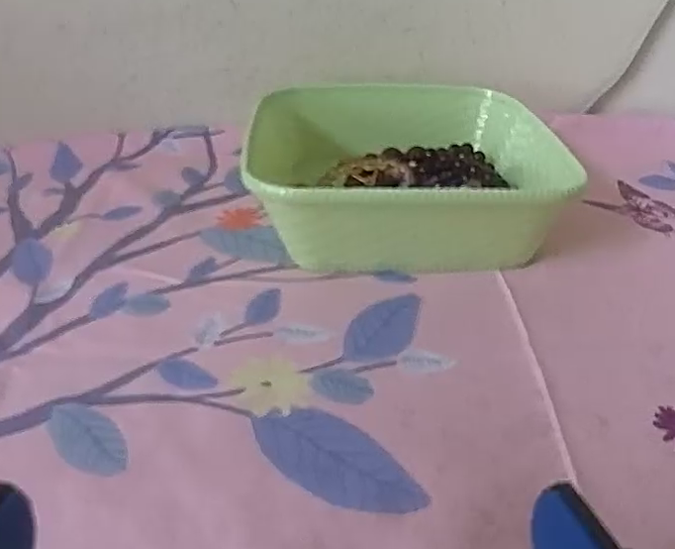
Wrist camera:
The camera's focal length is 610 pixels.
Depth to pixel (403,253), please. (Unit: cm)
29.8 centimetres.

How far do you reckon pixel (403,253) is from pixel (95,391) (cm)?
15.7 centimetres.

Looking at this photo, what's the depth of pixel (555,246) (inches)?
13.1 inches.

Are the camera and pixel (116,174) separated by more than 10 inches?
Yep.

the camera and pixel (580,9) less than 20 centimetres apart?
Nope.

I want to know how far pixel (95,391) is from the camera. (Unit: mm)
239 millimetres.

